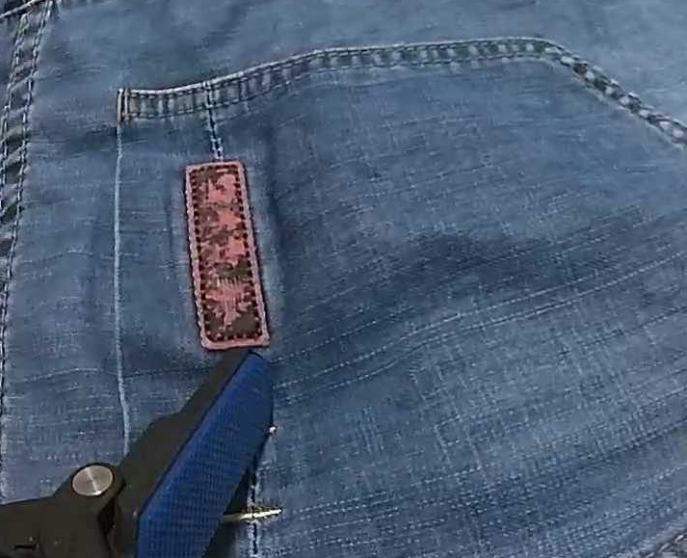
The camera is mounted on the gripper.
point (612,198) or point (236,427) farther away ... Point (612,198).
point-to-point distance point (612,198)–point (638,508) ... 0.069m.
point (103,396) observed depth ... 0.116m.
